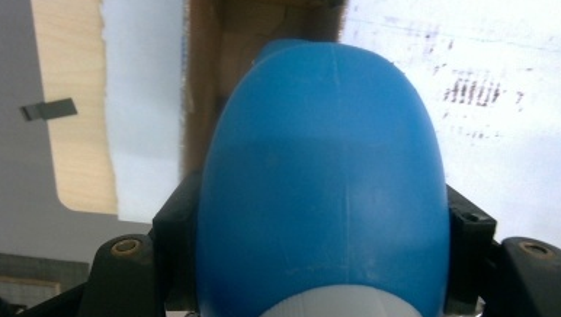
**From the camera's point of view, which is nearer: the spot at [539, 159] or the spot at [10, 179]?**
The spot at [539, 159]

**Pick the nearer of the spot at [314, 240] and the spot at [77, 71].**
The spot at [314, 240]

**At what distance from the camera does the spot at [326, 281] appear?**
60 millimetres

**Tell me how far into the scene the spot at [330, 124] sits, measured from the camera.**
71 millimetres

**I want to know how far the spot at [314, 240] is from the spot at [77, 71].**
422 millimetres

**Say whether the spot at [391, 137] is located less than 40 millimetres from the camera that shot this. True or false?**
False

**The spot at [10, 179] and the spot at [330, 124]: distance?**
1368 millimetres

